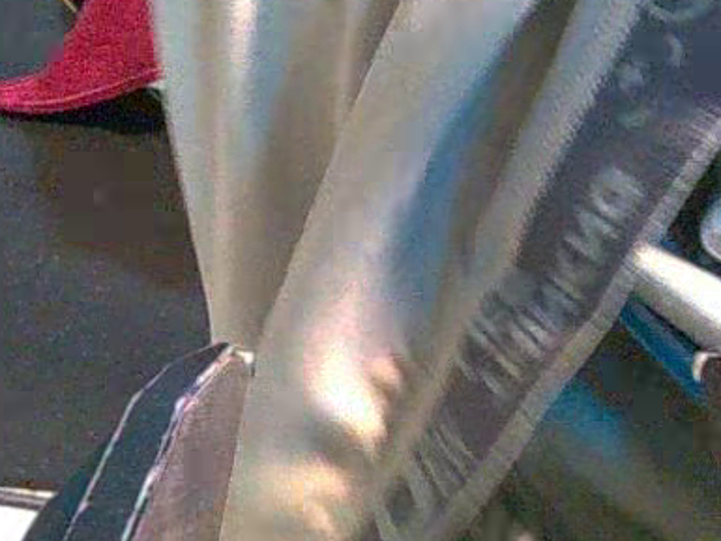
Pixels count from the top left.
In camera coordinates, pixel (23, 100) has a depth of 1141 millimeters.
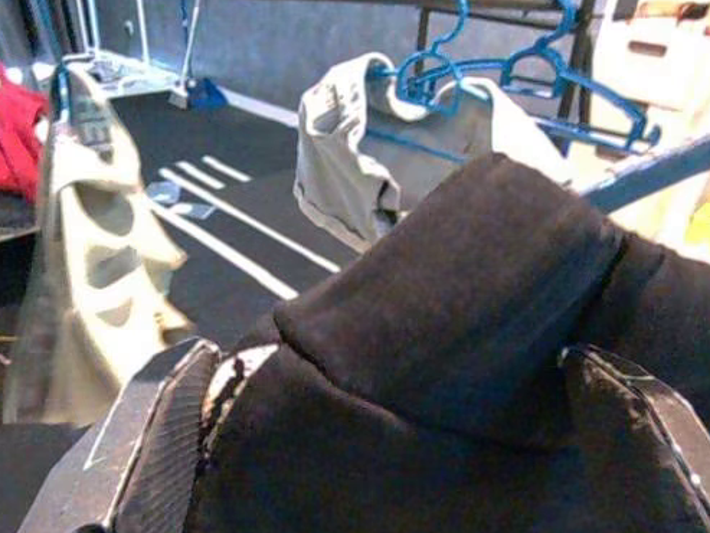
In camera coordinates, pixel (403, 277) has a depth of 102 millimeters.
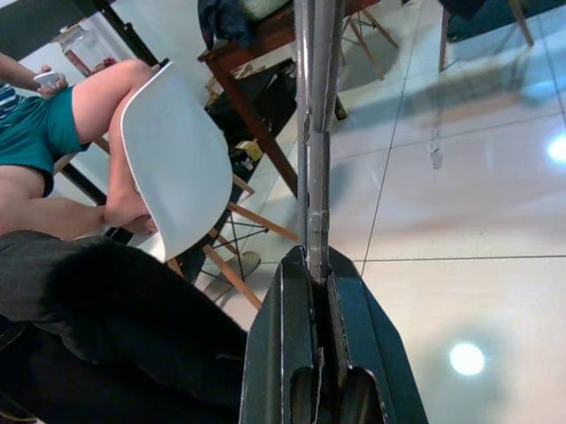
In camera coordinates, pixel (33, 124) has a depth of 959 millimeters.
